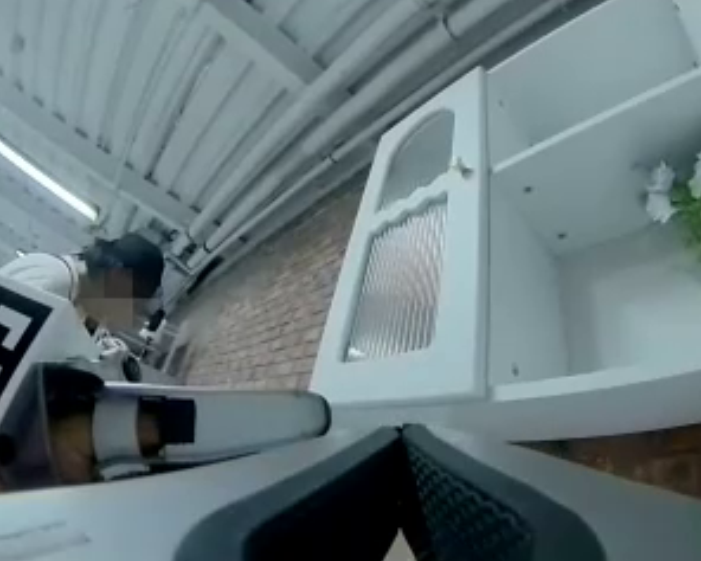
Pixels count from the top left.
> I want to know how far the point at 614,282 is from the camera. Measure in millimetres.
480 mm
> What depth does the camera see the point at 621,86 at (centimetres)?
52.8 cm
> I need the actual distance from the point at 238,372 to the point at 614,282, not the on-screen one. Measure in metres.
1.625 m
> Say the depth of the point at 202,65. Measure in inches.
73.4 in
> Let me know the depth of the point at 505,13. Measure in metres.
0.978 m
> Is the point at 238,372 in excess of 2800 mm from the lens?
nope
